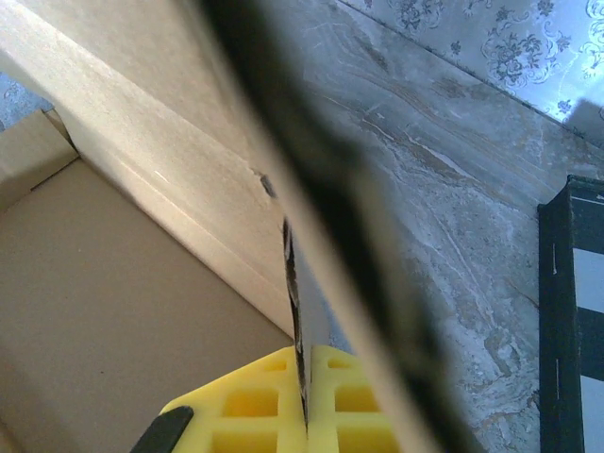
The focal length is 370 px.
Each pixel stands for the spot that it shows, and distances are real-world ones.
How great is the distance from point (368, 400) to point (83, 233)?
287 millimetres

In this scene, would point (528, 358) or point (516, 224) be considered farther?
point (516, 224)

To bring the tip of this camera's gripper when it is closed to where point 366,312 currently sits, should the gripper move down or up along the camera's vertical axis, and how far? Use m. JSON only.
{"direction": "down", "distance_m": 0.024}

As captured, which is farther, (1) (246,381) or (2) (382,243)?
(2) (382,243)

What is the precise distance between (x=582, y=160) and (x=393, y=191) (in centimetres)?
17.1

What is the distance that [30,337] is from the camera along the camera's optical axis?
0.25 m

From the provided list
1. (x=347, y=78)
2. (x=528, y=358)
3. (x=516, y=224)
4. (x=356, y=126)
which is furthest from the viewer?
(x=347, y=78)

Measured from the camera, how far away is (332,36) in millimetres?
403

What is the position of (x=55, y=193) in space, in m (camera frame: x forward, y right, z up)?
(0.307, -0.208, 0.028)

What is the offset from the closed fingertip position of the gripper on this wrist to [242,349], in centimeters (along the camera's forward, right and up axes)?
(15.2, -4.2, -4.7)

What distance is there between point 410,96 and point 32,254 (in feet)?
1.16

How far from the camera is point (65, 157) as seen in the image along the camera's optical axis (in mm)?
312

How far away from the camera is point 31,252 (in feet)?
0.92

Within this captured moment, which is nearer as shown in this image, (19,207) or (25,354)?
(25,354)

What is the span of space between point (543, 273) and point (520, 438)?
0.363ft

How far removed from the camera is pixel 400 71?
37.4cm

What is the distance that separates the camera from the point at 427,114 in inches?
13.59

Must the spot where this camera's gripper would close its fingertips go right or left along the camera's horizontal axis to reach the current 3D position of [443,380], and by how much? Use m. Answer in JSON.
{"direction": "right", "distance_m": 0.089}

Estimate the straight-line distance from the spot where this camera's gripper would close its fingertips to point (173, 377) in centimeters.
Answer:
17.6

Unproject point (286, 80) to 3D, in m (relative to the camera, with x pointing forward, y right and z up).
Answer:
(0.371, -0.017, 0.148)

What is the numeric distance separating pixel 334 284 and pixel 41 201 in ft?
0.82

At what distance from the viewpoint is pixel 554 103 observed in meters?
0.33

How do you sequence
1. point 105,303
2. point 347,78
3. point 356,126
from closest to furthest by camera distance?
point 105,303, point 356,126, point 347,78

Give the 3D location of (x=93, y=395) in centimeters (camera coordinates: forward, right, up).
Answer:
(23.1, -13.3, -10.7)

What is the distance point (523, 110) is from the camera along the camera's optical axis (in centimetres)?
34.5

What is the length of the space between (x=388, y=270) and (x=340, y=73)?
217 millimetres

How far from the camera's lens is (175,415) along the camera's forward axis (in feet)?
0.20
